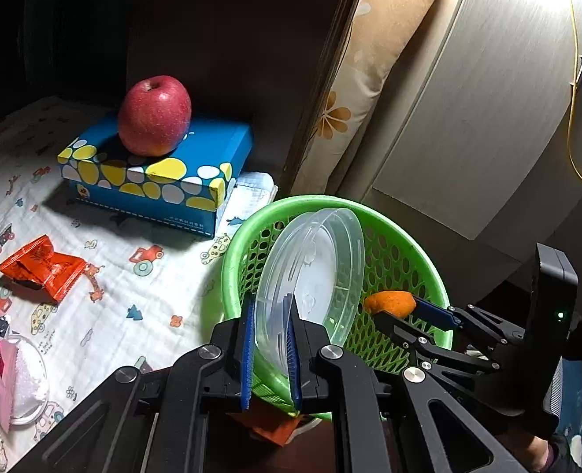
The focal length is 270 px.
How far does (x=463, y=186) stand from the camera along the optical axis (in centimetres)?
56.8

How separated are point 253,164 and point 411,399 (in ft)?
1.280

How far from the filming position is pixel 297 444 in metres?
0.641

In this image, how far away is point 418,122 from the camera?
0.503m

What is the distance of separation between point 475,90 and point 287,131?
1.413 feet

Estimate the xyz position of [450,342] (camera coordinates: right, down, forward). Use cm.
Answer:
(18.4, 11.9, 25.2)

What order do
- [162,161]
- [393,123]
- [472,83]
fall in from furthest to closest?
[393,123], [472,83], [162,161]

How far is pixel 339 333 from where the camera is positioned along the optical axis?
7.13 inches

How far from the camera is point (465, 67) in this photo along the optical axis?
383mm

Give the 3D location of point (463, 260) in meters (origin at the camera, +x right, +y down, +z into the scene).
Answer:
(0.551, 0.078, 0.736)

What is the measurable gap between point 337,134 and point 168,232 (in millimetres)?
510

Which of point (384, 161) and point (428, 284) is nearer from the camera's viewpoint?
point (428, 284)

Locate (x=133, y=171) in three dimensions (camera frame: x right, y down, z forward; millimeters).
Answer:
(-162, -68, 241)

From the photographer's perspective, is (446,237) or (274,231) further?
(446,237)

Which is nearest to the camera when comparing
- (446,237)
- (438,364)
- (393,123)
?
(438,364)

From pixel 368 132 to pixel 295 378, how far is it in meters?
0.813

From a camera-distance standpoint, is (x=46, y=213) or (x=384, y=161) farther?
(x=384, y=161)

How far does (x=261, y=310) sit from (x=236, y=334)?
53 millimetres

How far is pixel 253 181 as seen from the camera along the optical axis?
1.284 ft

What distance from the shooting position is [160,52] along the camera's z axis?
0.293 metres

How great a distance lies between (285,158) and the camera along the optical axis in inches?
15.39

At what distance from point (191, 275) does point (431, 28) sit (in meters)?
0.667

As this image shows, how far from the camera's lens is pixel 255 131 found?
36.6 cm
